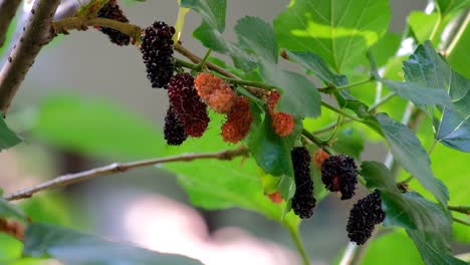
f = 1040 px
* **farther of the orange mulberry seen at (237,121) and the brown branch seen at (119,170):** brown branch
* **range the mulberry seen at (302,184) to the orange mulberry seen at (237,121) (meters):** 0.03
